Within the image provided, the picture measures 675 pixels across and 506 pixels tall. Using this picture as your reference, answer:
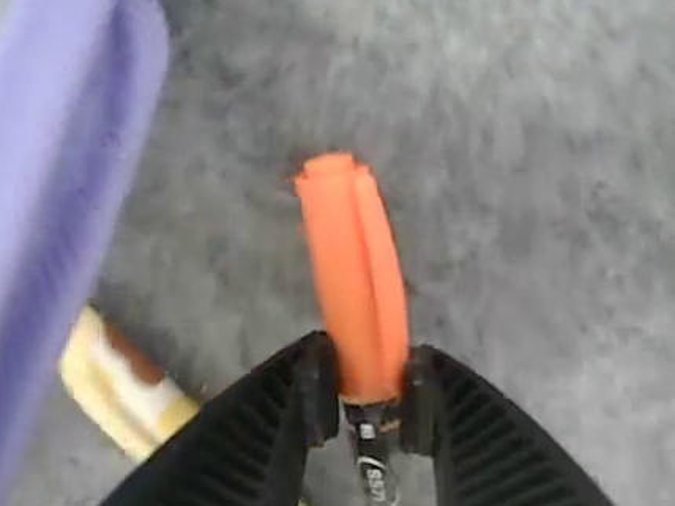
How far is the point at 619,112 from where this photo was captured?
11.2 centimetres

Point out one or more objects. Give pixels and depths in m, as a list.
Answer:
- orange-tipped pen (352, 249): 0.117 m

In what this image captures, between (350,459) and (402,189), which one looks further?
(350,459)

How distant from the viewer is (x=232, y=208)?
126 mm

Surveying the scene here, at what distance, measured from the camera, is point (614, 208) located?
0.389 feet

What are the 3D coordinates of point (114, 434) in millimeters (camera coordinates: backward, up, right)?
(-133, -32, -39)

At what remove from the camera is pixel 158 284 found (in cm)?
13.3

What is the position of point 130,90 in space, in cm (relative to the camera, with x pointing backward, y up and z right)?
(-10.7, 2.3, -3.0)

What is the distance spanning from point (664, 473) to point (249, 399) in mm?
89

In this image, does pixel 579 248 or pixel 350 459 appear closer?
pixel 579 248

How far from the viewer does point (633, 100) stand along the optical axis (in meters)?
0.111

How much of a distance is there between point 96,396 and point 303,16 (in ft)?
0.244

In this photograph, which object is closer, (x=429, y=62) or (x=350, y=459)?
(x=429, y=62)

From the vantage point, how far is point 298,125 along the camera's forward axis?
0.118 metres

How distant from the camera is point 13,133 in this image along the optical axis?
0.085m

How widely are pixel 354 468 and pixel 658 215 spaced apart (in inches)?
3.08

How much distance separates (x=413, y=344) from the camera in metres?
0.133

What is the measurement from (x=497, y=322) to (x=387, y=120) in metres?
0.043
